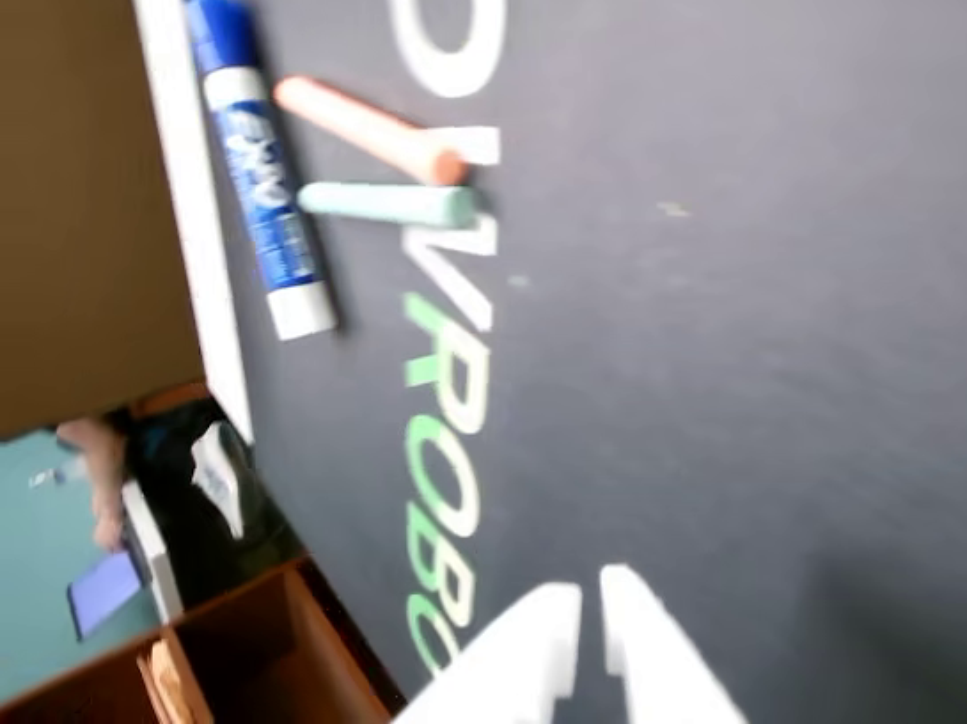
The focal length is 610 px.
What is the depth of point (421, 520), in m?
0.213
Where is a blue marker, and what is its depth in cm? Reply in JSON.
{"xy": [302, 311], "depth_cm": 21.2}
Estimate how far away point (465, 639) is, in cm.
20.8
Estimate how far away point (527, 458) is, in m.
0.155
